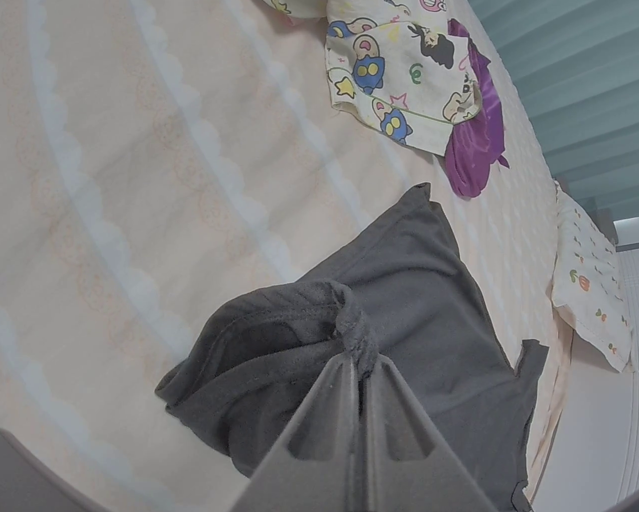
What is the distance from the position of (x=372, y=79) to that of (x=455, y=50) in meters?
0.104

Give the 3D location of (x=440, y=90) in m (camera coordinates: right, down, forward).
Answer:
(0.125, -0.176, 0.224)

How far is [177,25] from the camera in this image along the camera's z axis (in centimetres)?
13.5

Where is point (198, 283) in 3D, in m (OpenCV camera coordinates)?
(-0.068, 0.016, 0.143)

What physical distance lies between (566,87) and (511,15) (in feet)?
1.497

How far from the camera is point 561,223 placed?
670 millimetres

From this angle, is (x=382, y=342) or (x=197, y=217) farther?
(x=382, y=342)

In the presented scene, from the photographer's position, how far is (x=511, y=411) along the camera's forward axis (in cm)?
31.4

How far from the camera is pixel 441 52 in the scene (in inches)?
7.85

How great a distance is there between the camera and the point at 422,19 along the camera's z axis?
0.715ft

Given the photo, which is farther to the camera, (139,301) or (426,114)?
(426,114)

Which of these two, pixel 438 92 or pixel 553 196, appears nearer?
pixel 438 92

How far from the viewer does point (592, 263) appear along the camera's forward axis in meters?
0.575

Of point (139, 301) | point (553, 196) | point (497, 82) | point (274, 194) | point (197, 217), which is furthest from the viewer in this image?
point (553, 196)

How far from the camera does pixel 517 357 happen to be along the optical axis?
369 mm

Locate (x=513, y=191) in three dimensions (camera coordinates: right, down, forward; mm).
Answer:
(410, -131, 448)

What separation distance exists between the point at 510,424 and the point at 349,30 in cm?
55.6

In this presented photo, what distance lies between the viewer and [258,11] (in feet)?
0.553

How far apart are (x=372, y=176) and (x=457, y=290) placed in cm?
15.2

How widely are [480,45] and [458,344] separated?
0.863 m

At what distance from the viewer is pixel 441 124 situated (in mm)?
241

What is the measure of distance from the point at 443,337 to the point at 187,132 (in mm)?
272

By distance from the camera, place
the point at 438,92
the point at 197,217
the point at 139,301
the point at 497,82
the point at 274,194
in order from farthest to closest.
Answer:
1. the point at 497,82
2. the point at 438,92
3. the point at 274,194
4. the point at 197,217
5. the point at 139,301
